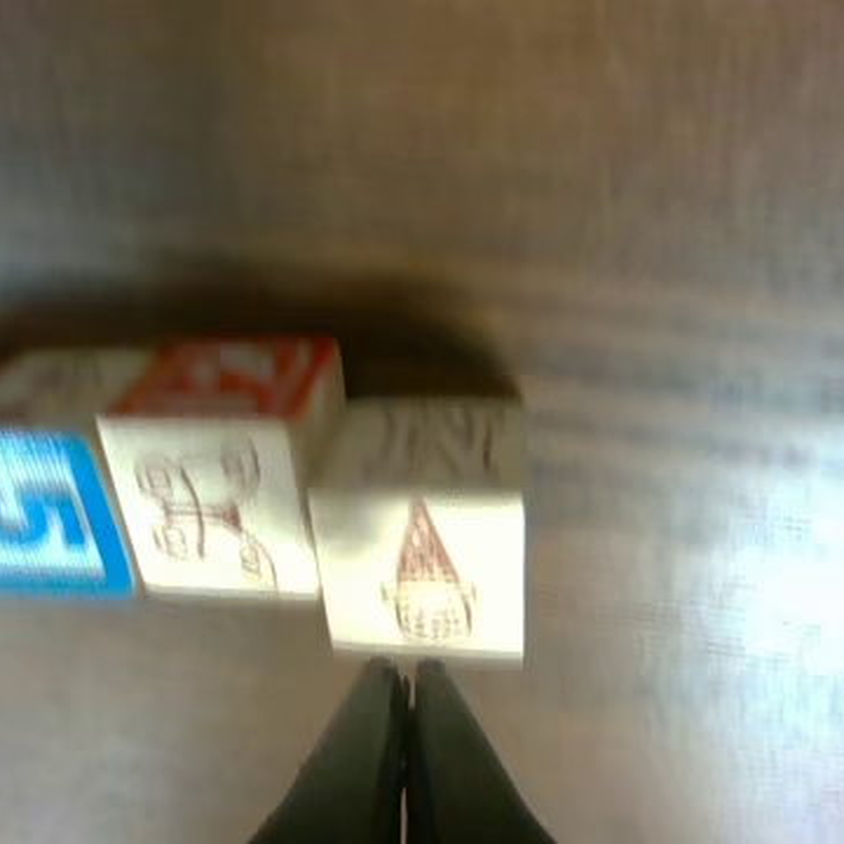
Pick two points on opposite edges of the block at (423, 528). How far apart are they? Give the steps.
Physical size ≈ 2.9 cm
Endpoints: (315, 528), (523, 528)
Size in pixels = 523 - 315 = 208 px
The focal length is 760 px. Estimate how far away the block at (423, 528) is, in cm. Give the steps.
Distance from the camera = focal length * physical size / size in pixels = 760 * 2.9 / 208 = 10.6 cm
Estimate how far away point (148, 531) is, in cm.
11.5
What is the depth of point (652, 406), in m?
0.125
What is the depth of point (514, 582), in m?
0.108
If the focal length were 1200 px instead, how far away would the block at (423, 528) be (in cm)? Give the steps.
Distance from the camera = focal length * physical size / size in pixels = 1200 * 2.9 / 208 = 16.7 cm
